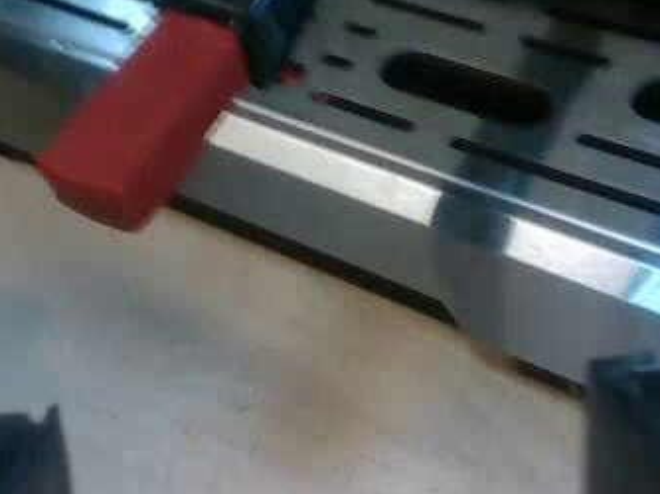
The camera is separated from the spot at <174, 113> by 237 millimetres.
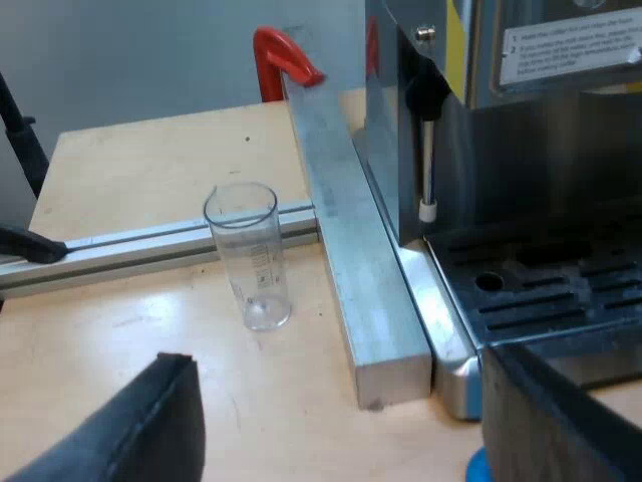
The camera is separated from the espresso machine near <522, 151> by 436 millimetres.
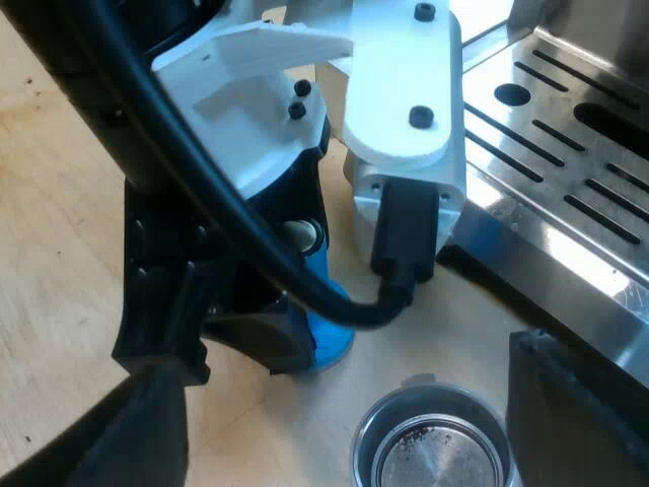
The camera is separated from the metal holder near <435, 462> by 239 millimetres.
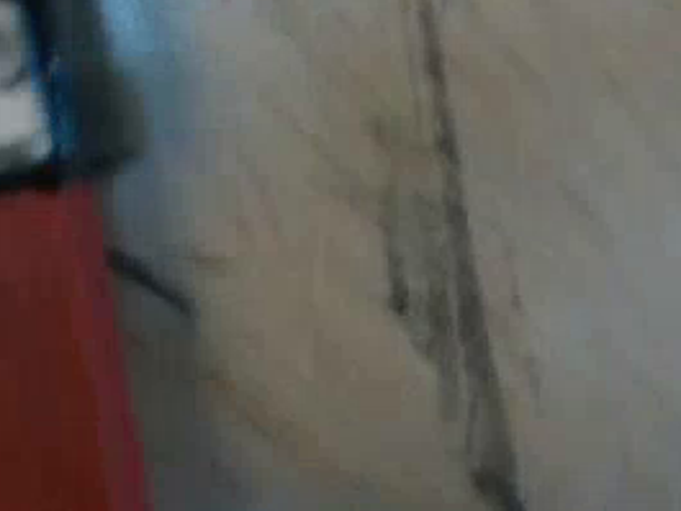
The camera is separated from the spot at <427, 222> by 181 millimetres.
